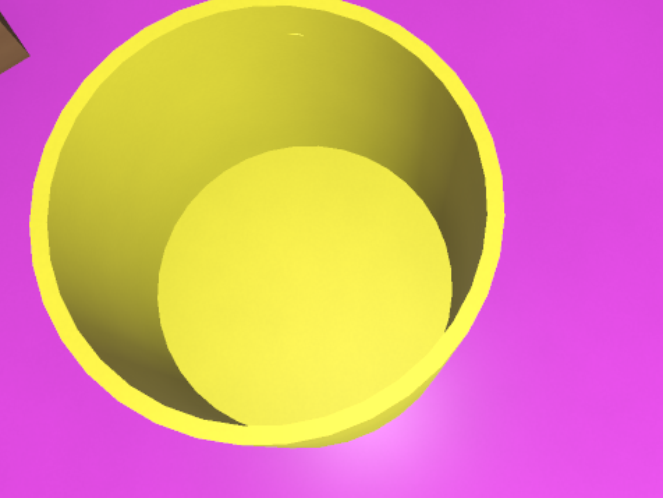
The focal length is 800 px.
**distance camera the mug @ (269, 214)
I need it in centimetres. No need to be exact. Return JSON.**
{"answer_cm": 21}

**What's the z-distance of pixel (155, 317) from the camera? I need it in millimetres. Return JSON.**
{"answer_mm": 205}

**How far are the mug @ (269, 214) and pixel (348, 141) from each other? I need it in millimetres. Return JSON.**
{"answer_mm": 28}

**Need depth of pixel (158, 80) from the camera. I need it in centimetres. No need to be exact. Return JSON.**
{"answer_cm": 16}

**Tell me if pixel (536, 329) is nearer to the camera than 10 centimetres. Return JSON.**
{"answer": false}

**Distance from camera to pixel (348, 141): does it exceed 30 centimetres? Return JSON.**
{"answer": false}

